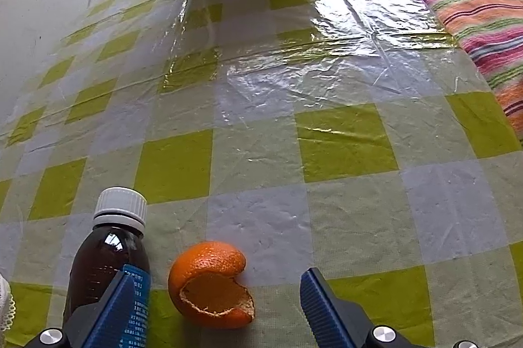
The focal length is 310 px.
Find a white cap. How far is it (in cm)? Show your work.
Location: (120, 205)
Edge pixels: (118, 224), (125, 187)
Size in pixels = sqrt((125 - 118)^2 + (224 - 187)^2) = 38 px
Actual size ≈ 2.1 cm
Depth = focal length * actual size / size in pixels = 310 * 2.1 / 38 = 17.1 cm
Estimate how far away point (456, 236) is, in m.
0.124
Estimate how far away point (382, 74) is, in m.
0.193
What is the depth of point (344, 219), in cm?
15.2
